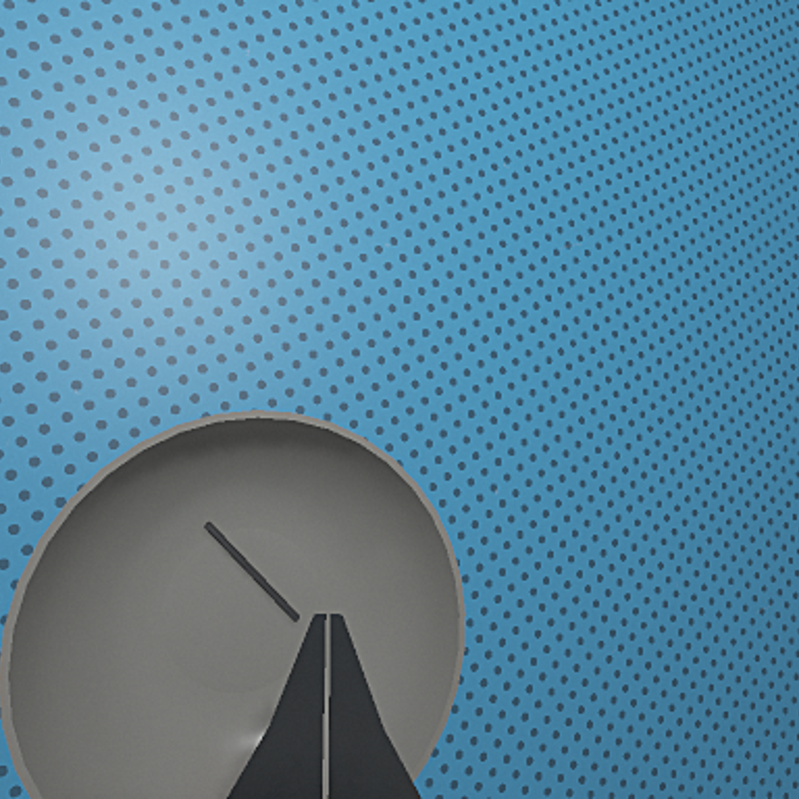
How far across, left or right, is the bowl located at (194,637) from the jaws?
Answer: Left: 6.0 cm.
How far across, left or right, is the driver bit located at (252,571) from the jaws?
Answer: Left: 3.5 cm.
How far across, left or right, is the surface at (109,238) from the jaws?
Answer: Left: 10.0 cm.
